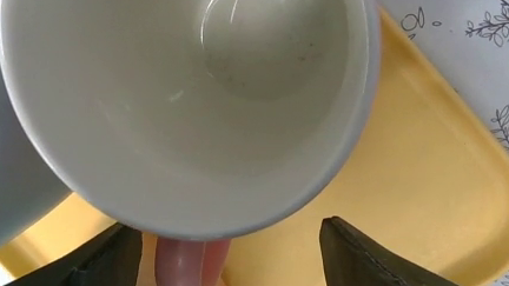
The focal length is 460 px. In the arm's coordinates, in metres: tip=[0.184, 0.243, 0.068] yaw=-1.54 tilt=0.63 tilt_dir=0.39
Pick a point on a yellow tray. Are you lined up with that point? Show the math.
Yellow tray: pixel (429, 184)
Where the gripper would land, going straight down: (230, 226)
Offset right in the image ≈ 0.068 m
Offset up in the image ≈ 0.000 m
Image right, in the arm's axes = (cos(yaw), sin(yaw)) = (cos(-1.54), sin(-1.54)) = (0.031, -1.000)
Image up, in the arm's axes = (-sin(yaw), cos(yaw)) = (1.000, 0.031)
Move = offset right × image right + offset up × image up = 0.068 × (0.031, -1.000) + 0.000 × (1.000, 0.031) = (0.002, -0.068) m
Goal = tip + move = (0.184, 0.243) + (0.002, -0.068) = (0.186, 0.175) m
Distance to move = √(0.002² + (-0.068)²) = 0.068 m
Lined up (within 0.02 m)? 0.068 ≥ 0.02, so no
